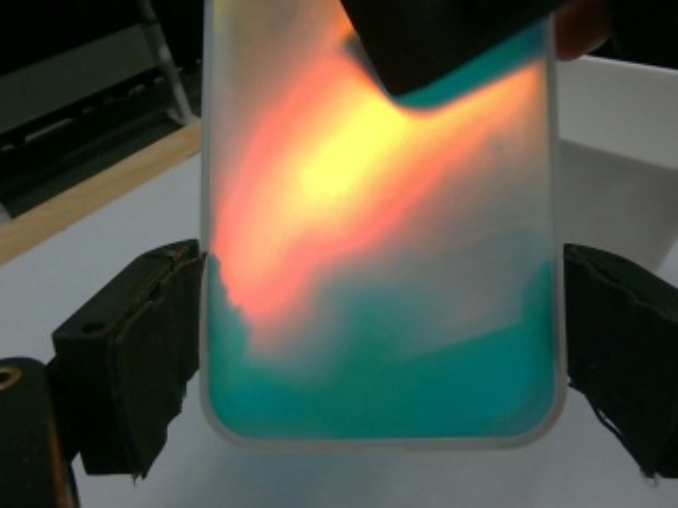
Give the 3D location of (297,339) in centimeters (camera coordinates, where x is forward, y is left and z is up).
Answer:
(8.7, 0.8, -1.6)

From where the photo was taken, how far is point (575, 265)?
88 mm

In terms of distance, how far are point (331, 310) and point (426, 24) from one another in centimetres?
5.6

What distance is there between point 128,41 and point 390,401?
1822mm

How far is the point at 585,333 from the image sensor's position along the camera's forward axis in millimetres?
86

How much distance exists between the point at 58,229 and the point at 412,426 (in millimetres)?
427

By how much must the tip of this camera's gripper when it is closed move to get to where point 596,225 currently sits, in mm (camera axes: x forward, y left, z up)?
(131, -128, 23)

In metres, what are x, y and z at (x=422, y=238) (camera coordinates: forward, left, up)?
(0.086, -0.016, 0.003)

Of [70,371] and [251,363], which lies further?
[251,363]

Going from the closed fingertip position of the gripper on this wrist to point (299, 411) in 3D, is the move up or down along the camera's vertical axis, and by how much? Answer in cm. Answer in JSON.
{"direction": "down", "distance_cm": 2.4}

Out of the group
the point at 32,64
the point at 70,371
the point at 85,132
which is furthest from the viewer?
the point at 85,132

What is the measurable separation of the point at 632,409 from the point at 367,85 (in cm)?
7.3

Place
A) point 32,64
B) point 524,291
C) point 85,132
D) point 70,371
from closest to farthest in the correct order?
point 70,371
point 524,291
point 32,64
point 85,132

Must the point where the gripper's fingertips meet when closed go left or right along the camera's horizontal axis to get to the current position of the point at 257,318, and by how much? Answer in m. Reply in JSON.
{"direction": "left", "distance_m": 0.024}

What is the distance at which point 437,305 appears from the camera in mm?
86

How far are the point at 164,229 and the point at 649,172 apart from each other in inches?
12.68

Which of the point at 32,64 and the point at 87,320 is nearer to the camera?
the point at 87,320

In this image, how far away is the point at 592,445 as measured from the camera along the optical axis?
21.4 cm

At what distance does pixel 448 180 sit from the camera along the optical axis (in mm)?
86

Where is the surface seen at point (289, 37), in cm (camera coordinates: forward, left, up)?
(8.7, 0.9, 4.1)

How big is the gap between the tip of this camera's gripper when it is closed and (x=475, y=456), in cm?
14.7

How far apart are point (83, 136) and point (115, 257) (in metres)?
1.827

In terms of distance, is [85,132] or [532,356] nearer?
[532,356]

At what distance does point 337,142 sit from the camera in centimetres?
8.7

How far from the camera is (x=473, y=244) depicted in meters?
0.086

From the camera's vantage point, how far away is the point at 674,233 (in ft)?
0.766

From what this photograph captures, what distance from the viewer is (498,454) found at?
0.710 ft
